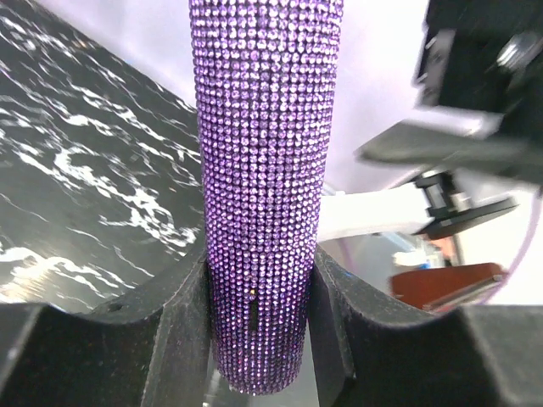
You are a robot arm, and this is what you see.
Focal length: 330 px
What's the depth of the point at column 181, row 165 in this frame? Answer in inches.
The camera is 22.0 inches from the point at column 181, row 165.
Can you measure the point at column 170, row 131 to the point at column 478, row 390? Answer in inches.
Straight line: 23.7 inches.
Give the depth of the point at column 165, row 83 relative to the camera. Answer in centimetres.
It's about 63.3 centimetres away.
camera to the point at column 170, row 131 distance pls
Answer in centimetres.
Depth: 58.4 centimetres.
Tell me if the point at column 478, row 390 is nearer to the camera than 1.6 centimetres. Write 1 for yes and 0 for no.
0
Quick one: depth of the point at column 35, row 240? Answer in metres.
The depth is 0.382 metres.
